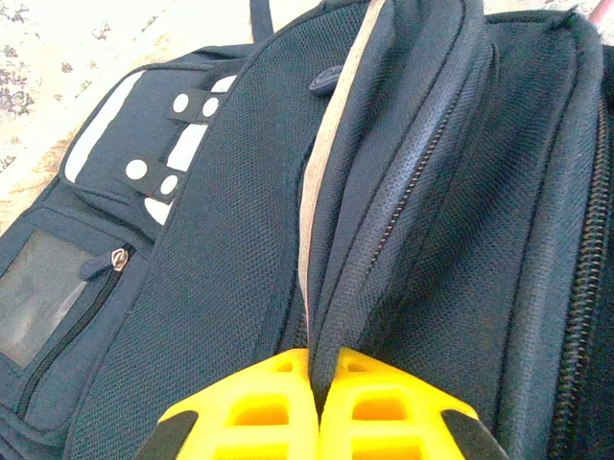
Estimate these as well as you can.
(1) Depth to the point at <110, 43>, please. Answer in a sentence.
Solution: Seen from the camera, the point at <110, 43> lies at a depth of 0.422 metres.
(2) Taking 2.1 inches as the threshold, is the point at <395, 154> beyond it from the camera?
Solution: Yes.
